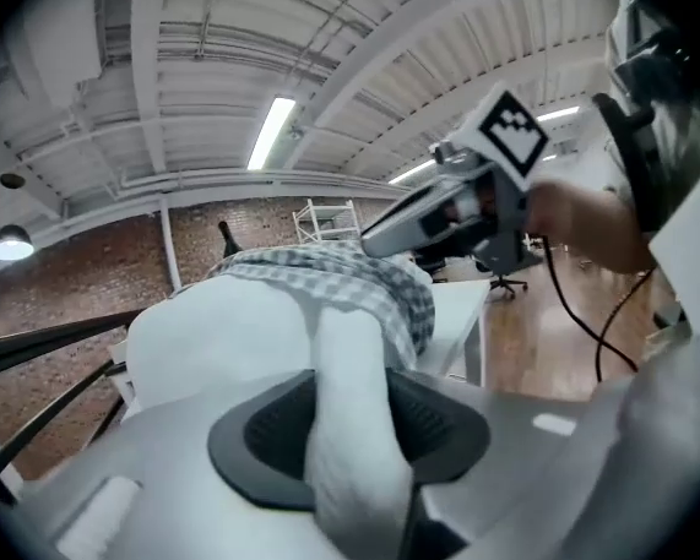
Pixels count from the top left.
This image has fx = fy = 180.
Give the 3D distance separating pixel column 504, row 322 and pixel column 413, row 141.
About 11.9 feet

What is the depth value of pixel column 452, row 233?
About 0.5 feet

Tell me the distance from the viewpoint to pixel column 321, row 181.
About 11.7 feet

